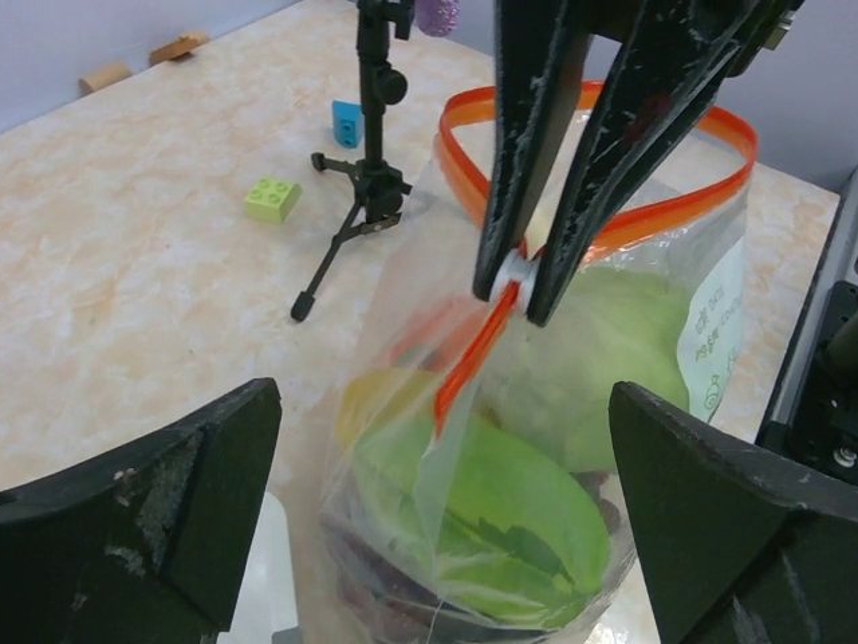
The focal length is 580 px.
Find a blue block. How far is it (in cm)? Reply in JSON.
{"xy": [347, 124], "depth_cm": 56.4}
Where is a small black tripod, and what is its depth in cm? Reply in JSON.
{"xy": [366, 201], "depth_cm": 45.1}
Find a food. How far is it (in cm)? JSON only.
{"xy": [492, 518], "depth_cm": 19.1}
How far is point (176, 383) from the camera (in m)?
0.396
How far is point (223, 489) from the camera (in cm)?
11.3
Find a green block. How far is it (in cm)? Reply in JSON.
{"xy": [272, 200], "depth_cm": 49.0}
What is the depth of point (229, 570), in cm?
11.7
